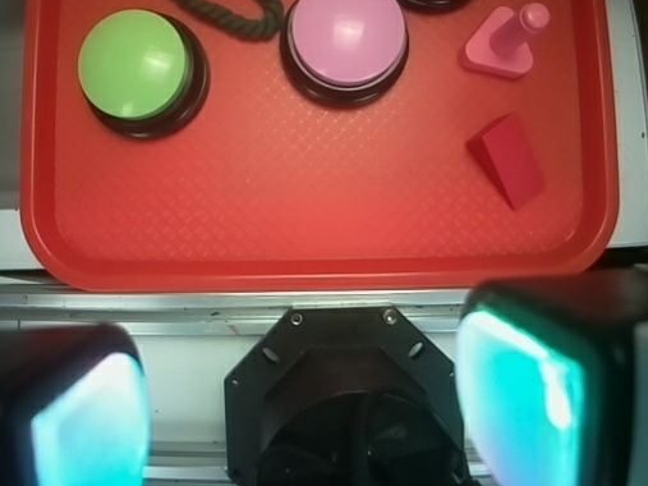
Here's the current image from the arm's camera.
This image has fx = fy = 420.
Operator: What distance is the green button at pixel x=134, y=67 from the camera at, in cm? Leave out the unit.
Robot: 25.2
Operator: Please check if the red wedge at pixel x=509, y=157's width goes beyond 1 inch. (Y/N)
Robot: Y.
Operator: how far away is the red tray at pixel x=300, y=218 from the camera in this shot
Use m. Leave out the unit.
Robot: 0.284
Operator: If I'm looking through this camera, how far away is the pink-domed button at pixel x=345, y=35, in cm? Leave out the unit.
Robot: 25.3
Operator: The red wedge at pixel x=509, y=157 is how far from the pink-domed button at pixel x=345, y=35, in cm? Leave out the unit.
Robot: 13.5
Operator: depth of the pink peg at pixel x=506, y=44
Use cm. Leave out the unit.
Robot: 26.6
